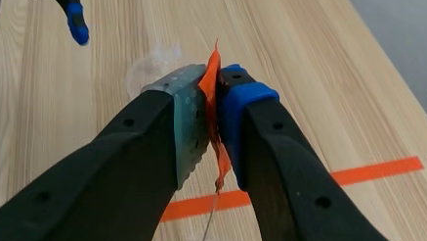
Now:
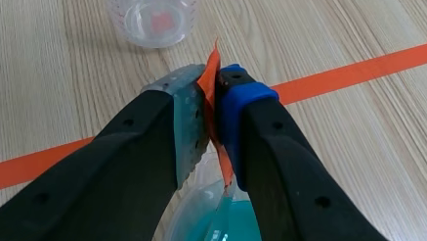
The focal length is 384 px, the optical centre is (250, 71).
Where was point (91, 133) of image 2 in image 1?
hidden
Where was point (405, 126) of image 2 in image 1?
hidden
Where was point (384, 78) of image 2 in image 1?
hidden
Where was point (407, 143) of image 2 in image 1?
out of view
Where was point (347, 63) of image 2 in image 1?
hidden
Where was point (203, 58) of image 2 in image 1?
hidden
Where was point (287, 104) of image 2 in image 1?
hidden
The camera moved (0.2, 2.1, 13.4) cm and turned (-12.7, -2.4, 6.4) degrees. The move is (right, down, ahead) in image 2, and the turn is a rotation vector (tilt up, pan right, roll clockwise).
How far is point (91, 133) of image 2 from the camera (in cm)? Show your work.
Same point in image 1: hidden, so can't triangulate
Estimated depth ≈ 29.3 cm
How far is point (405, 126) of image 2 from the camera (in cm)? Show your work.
Same point in image 1: hidden, so can't triangulate
Estimated depth ≈ 33.0 cm
